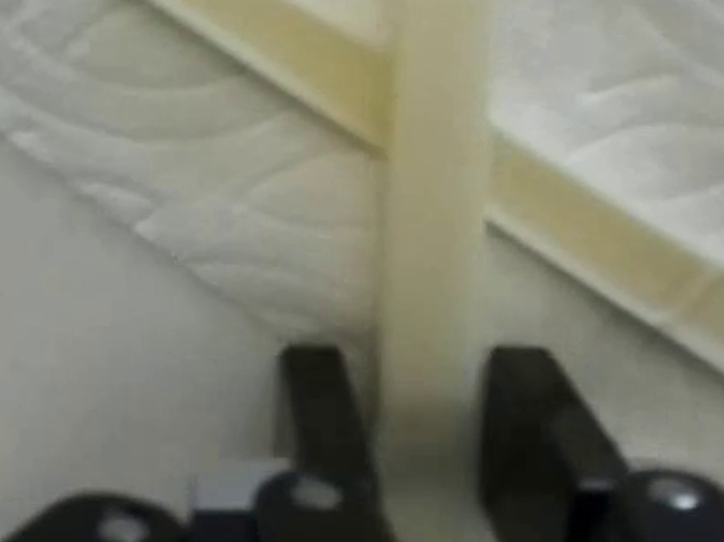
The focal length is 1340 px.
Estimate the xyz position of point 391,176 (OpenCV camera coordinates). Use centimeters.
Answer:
(0.3, -1.1, 15.8)

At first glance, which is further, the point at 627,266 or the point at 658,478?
the point at 627,266

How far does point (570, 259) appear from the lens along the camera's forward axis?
16.8 centimetres

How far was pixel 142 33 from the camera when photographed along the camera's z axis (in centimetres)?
14.6

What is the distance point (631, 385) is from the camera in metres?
0.18

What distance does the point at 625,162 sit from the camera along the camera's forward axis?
16.5 cm

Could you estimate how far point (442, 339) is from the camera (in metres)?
0.17

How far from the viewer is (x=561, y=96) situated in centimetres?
15.9

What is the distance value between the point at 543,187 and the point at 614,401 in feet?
0.11

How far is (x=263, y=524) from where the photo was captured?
0.399 feet

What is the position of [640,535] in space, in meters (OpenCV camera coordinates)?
(0.024, 0.024, 0.124)

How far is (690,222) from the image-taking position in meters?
0.17

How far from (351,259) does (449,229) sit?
1.2cm

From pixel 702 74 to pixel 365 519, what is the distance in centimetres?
7.0

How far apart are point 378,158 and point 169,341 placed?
0.03 meters

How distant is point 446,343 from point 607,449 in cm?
3.1

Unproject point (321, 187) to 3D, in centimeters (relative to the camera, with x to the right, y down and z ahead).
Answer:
(-0.5, -1.0, 15.8)

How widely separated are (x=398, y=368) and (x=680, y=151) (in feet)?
0.14

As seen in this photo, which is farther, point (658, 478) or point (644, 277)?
point (644, 277)

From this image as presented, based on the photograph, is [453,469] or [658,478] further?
[453,469]

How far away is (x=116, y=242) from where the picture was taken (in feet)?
0.51
